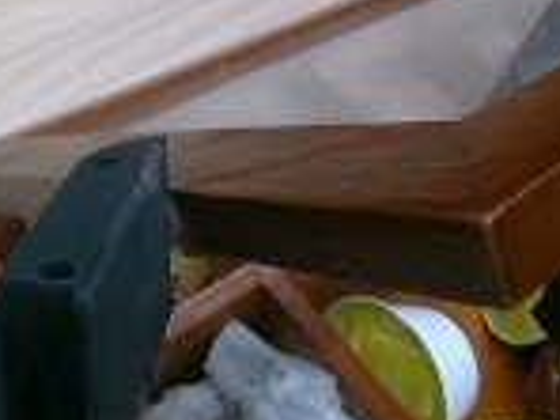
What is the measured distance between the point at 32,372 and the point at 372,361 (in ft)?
0.56

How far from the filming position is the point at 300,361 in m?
0.23

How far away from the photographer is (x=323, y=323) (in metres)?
0.23

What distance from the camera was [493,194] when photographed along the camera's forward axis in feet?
0.23

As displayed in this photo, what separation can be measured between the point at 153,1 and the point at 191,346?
0.666 ft

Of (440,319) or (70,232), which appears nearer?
(70,232)

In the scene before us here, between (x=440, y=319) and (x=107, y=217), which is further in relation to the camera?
(x=440, y=319)

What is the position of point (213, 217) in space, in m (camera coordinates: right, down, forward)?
(-0.008, 0.001, 0.100)

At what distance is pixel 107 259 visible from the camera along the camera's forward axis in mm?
76

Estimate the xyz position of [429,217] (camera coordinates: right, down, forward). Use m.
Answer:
(0.013, 0.001, 0.071)

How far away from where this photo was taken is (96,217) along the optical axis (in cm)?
8.2

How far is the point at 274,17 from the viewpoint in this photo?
38.4 centimetres

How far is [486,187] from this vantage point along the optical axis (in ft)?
0.24

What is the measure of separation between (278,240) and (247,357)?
0.14 m

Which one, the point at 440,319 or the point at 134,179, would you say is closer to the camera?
the point at 134,179

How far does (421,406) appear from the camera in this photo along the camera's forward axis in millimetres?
225

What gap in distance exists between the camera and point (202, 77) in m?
0.26

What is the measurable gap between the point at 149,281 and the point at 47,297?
0.02 meters

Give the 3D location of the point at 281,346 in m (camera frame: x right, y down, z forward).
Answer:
(0.001, 0.037, 0.230)

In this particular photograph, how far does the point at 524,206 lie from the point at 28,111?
0.911 ft
